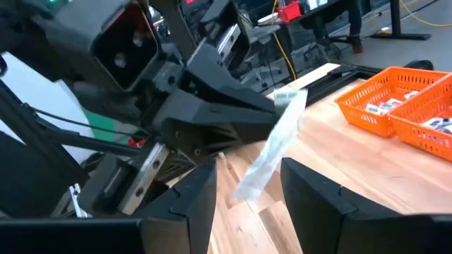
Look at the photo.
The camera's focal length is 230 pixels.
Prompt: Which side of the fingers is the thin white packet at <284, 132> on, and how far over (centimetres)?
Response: Right 1.6 centimetres.

